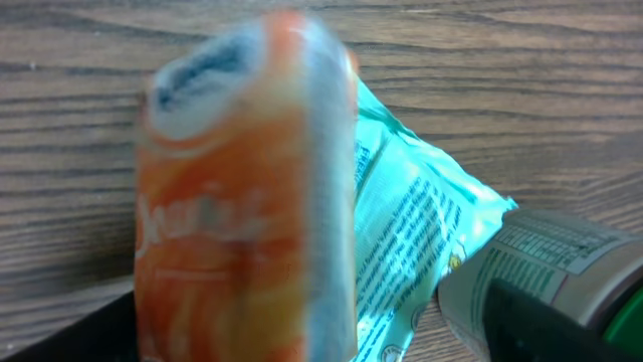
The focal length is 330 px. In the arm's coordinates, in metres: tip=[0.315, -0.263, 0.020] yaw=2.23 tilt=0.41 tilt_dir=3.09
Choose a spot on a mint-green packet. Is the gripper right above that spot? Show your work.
Mint-green packet: at (429, 211)
Going straight down, the gripper lands at: (299, 261)
Gap right in the image ≈ 0.028 m
Gap up in the image ≈ 0.026 m
Image right, in the arm's axes = (cos(yaw), sin(yaw)) = (cos(2.23), sin(2.23)) = (-0.612, 0.790)
Image up, in the arm's axes = (-sin(yaw), cos(yaw)) = (-0.790, -0.612)
Move = gap right × image right + gap up × image up = 0.028 × (-0.612, 0.790) + 0.026 × (-0.790, -0.612) = (-0.038, 0.006) m
New position = tip + move = (0.315, -0.263) + (-0.038, 0.006) = (0.277, -0.257) m
Length of the move = √((-0.038)² + 0.006²) = 0.038 m
Lined up (within 0.02 m)? 0.038 ≥ 0.02, so no
